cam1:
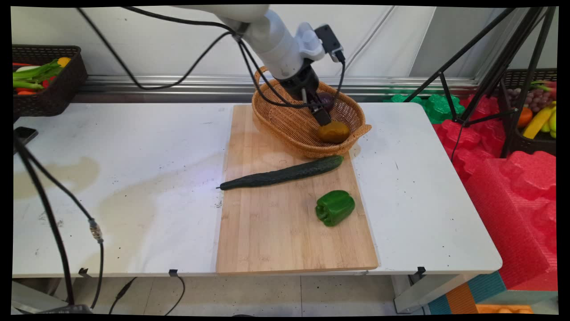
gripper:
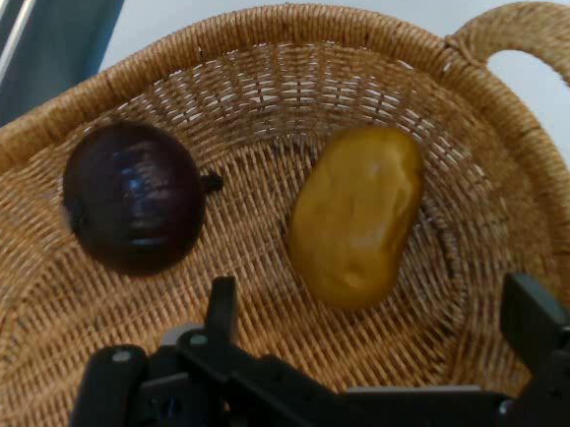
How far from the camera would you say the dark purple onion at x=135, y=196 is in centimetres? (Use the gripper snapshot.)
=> Close to 28.5 cm.
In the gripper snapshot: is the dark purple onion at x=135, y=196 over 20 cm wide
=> no
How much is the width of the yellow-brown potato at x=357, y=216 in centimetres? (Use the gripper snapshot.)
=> The yellow-brown potato at x=357, y=216: about 5.6 cm.
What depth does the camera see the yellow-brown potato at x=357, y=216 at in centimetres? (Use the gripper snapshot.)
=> Maybe 27.9 cm.
